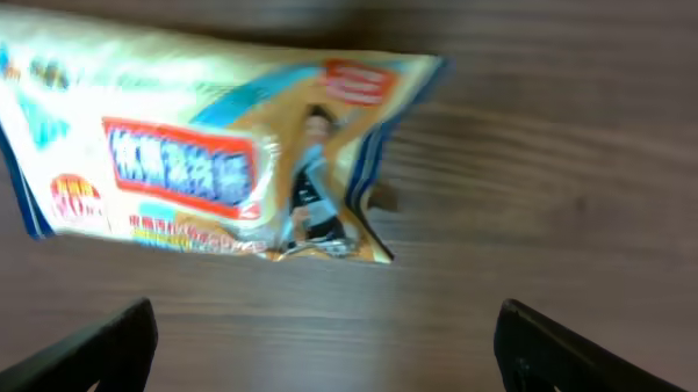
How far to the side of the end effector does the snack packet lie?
Left: 5.7 cm
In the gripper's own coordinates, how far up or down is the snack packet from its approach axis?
Up: 1.9 cm
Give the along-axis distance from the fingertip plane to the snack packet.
8.2 cm
